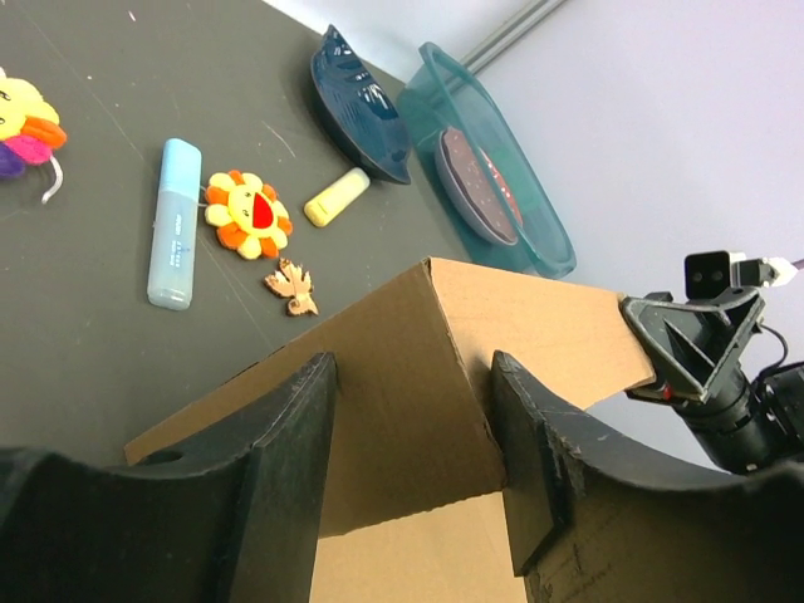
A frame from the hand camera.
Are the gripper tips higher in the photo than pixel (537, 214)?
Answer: nope
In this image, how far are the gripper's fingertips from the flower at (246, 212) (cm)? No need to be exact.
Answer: 23
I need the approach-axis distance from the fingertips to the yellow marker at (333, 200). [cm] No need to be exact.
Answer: 26
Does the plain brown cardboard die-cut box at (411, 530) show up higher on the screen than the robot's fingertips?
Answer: nope
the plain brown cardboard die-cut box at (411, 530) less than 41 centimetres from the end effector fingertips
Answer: yep
